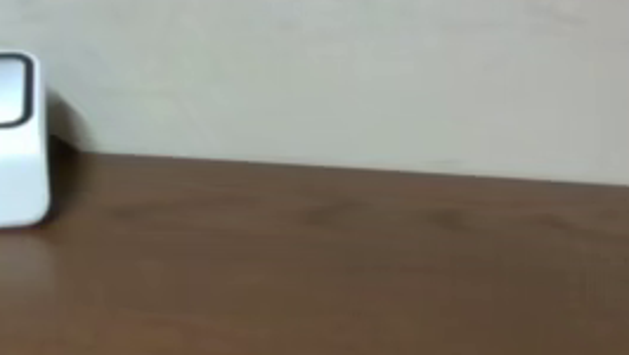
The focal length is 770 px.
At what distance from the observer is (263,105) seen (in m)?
0.59

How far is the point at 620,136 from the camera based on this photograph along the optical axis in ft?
1.94

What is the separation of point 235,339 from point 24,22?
31.5 cm

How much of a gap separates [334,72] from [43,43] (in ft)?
0.72

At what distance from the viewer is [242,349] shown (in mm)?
395

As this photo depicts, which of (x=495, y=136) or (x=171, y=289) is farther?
(x=495, y=136)

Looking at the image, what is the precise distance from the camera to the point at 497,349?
414mm

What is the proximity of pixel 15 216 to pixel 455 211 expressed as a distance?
0.991 feet

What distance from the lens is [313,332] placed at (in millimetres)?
414

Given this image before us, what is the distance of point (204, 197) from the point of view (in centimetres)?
55.2

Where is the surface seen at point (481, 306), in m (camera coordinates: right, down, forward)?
(0.096, 0.076, 0.451)

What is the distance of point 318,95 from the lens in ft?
1.93

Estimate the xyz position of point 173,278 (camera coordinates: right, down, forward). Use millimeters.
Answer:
(-85, 60, 453)

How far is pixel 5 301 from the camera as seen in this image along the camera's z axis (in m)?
0.42

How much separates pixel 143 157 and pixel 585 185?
1.131ft

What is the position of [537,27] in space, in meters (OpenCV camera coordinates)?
(0.152, -0.101, 0.561)

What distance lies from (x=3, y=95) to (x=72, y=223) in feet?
0.32

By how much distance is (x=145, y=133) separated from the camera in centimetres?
60.4

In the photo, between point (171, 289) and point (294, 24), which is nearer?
point (171, 289)

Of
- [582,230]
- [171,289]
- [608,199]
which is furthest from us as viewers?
[608,199]

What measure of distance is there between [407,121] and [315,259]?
0.16m

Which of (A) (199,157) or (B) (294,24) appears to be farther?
(A) (199,157)

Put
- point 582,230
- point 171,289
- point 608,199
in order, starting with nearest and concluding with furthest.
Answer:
1. point 171,289
2. point 582,230
3. point 608,199
